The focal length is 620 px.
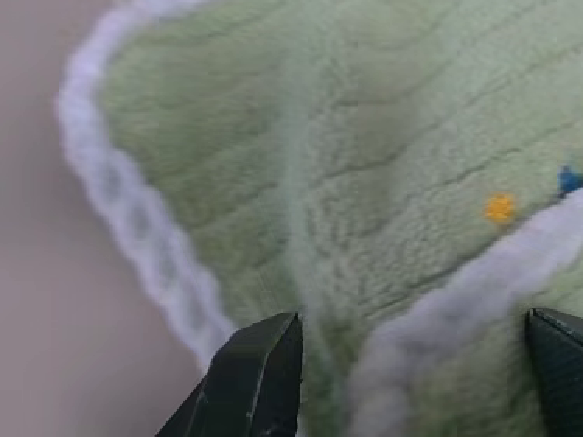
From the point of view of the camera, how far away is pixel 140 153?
0.380 ft

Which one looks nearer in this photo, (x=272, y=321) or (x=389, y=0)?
(x=272, y=321)

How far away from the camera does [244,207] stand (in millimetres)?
113

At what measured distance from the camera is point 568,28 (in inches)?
4.86

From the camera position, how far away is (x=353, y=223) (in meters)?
0.105

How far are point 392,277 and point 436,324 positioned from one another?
1.1 cm

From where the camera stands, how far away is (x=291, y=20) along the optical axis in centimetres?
12.4

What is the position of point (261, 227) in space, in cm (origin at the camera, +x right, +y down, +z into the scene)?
(-0.5, 0.2, 11.1)

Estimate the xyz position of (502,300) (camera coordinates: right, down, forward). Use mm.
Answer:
(33, 13, 93)

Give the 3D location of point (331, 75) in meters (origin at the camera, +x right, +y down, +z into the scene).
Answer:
(0.008, -0.027, 0.118)

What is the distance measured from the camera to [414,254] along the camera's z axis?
3.97 inches

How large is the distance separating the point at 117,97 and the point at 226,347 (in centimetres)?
5.6

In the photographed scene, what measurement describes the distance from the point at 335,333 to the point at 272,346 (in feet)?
0.064

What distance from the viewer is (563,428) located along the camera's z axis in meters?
0.076

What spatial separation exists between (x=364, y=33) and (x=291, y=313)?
6.0 cm

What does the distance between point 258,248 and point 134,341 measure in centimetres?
2.7

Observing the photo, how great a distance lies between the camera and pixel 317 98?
117 millimetres

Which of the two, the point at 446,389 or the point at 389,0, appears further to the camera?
the point at 389,0

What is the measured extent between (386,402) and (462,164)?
0.149 feet

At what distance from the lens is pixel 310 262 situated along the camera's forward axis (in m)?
0.105
